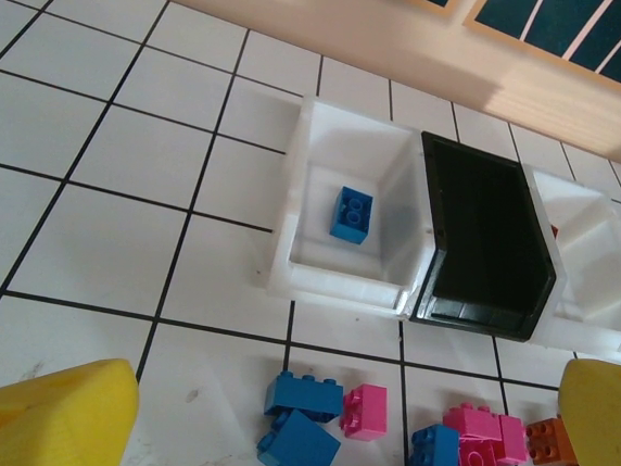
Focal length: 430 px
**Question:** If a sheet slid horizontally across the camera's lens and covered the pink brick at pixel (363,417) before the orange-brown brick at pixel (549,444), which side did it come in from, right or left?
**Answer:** left

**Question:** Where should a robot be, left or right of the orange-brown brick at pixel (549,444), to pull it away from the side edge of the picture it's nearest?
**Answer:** left

